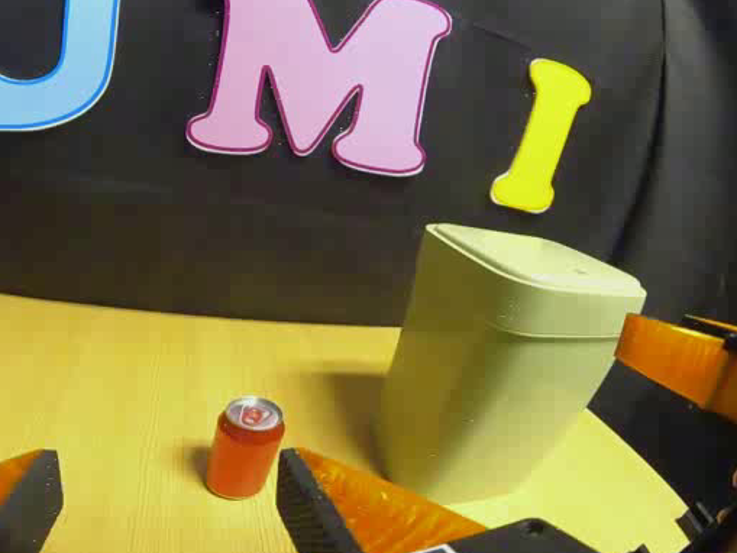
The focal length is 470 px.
**Find the depth of the pop can at pixel x=243, y=449. Tell me briefly.**
Roughly 37 cm.

**checking depth order, the lidded bin at pixel x=508, y=369 or the spot at x=468, y=220 nearer the camera? Answer in a sentence.**
The lidded bin at pixel x=508, y=369 sits closer.

**Which has the lower depth value, the spot at x=443, y=475 or the spot at x=432, y=15? Answer in a sentence.**
Pretty sure it's the spot at x=443, y=475.

**how far away is the spot at x=25, y=196 from the camera in this shot
Answer in a sentence.**
I'd estimate 52 cm.

**Find which of the spot at x=487, y=309 and the spot at x=403, y=530 lies farther from the camera. Answer in a sentence.**
The spot at x=487, y=309 is more distant.

**How far does the camera sit from the spot at x=498, y=267? Answer in a sentence.**
It's about 36 cm away.

